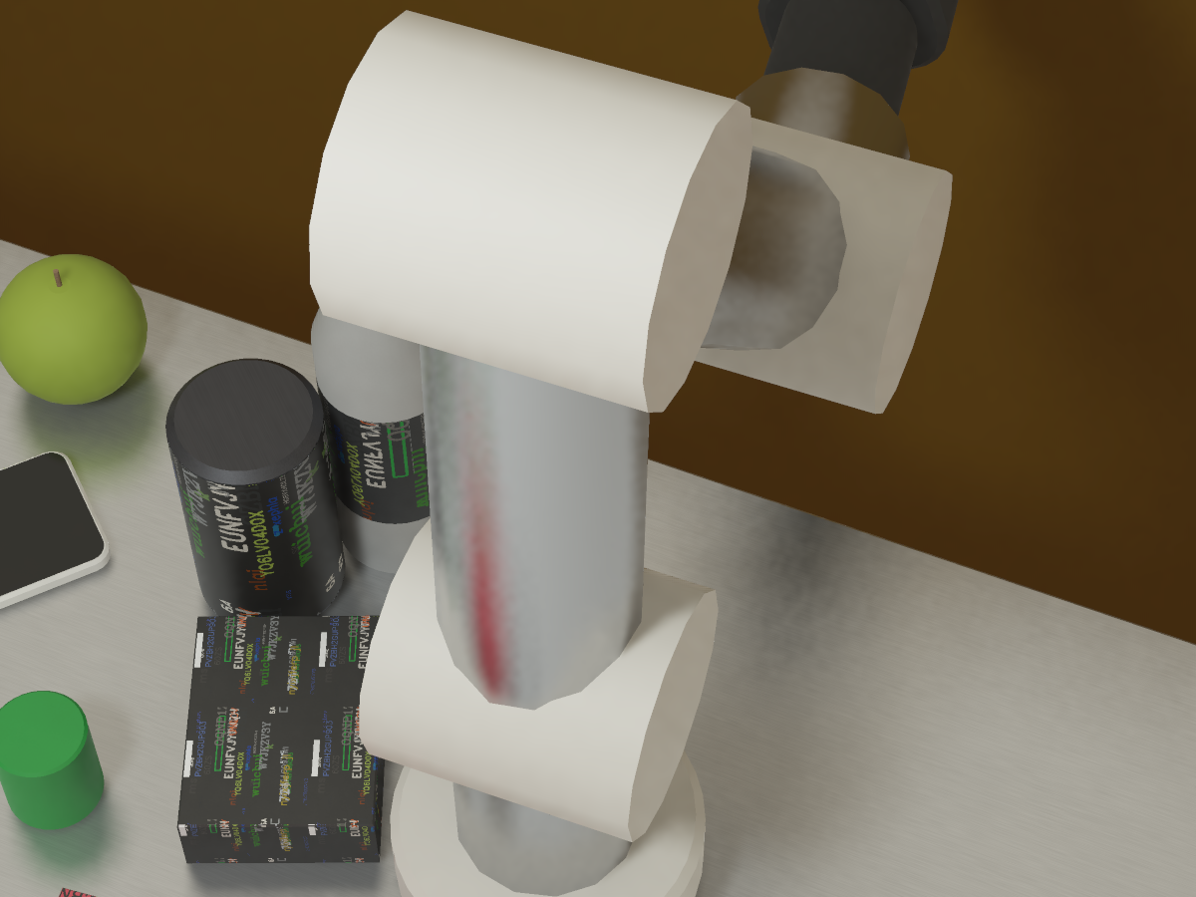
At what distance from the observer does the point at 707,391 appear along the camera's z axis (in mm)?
1805

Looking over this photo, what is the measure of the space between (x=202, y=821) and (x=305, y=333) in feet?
2.711

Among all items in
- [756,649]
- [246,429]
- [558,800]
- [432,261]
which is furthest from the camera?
[756,649]

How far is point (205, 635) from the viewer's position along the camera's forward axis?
3.956 feet

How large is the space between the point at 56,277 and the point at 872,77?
391mm

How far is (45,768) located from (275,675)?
10.6 centimetres

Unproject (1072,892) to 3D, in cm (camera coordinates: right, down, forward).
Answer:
(19.9, 18.6, 116.8)

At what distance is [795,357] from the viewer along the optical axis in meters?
1.065

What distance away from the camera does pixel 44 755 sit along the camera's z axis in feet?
3.788

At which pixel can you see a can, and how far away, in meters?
(257, 489), 1.153 meters

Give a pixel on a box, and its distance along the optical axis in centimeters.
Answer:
(279, 744), 117.4 centimeters

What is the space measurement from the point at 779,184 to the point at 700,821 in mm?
299

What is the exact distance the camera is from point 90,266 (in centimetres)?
129.2

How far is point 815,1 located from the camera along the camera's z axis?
1164 millimetres

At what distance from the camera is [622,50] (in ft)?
5.195

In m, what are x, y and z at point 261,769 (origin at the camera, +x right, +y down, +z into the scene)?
(-0.141, 0.134, 1.167)

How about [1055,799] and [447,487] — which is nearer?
[447,487]

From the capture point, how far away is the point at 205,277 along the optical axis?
194.0cm

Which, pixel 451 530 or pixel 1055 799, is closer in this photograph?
pixel 451 530
